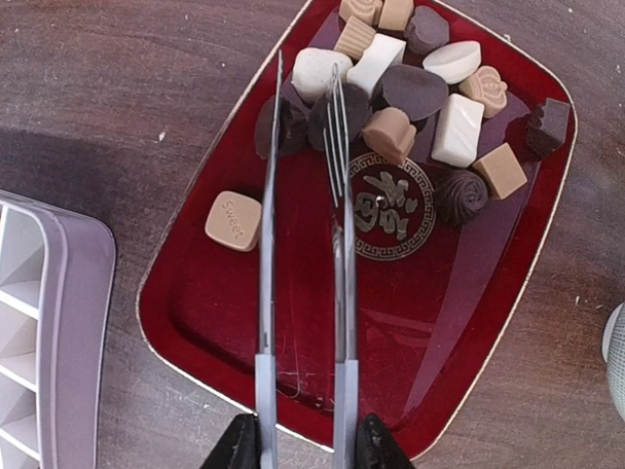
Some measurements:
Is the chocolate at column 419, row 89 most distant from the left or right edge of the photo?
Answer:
left
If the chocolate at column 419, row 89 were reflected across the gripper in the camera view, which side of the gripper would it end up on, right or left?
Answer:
left
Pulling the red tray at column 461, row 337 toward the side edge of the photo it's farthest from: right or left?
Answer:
left
